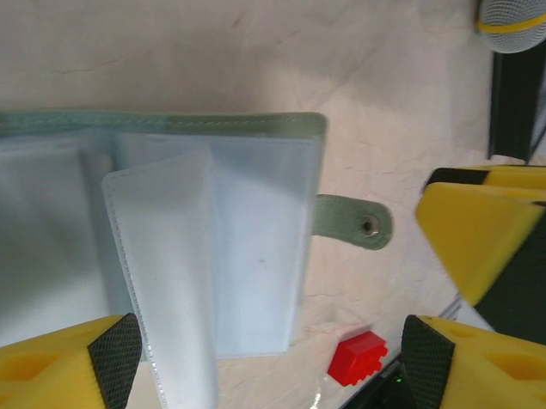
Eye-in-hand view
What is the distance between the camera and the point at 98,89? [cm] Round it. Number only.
10
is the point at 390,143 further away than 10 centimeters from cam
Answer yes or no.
Yes
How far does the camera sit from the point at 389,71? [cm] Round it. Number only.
21
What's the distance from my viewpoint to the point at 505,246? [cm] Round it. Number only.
9
